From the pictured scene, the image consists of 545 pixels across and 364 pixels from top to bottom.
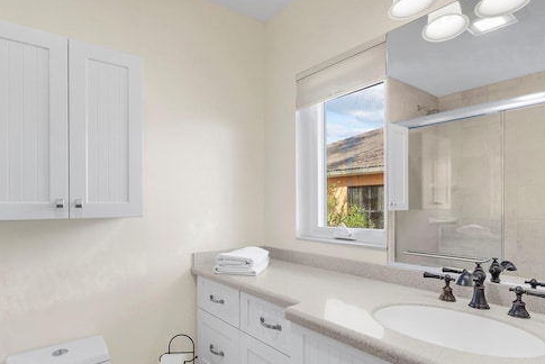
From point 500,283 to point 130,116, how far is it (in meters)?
1.64

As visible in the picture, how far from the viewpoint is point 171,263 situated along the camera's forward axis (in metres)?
1.88

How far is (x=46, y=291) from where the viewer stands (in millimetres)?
1502

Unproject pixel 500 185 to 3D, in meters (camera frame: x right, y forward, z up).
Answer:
(0.84, 1.25, -0.02)

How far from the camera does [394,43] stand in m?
1.61

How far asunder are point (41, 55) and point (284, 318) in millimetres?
1423

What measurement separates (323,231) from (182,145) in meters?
0.99

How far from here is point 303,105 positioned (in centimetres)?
209

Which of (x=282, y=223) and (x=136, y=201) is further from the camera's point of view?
(x=282, y=223)

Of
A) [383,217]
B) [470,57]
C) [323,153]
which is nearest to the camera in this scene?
[470,57]

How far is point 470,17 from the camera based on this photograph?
1341 millimetres

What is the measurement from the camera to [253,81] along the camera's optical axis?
2353mm

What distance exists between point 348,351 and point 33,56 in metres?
1.59

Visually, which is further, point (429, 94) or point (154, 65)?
point (154, 65)

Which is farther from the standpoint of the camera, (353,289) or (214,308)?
(214,308)

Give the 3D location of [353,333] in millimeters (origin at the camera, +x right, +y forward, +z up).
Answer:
(234, 957, -440)

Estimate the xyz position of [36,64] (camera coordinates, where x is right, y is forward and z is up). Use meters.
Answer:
(-0.94, 1.34, 0.47)

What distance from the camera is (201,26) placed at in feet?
6.91

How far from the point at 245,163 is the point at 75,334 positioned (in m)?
1.35

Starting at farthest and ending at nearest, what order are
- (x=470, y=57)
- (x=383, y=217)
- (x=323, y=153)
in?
(x=323, y=153), (x=383, y=217), (x=470, y=57)

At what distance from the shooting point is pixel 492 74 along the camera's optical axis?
50.6 inches

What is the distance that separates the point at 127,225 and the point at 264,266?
77 centimetres

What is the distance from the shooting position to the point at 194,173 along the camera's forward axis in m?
2.01
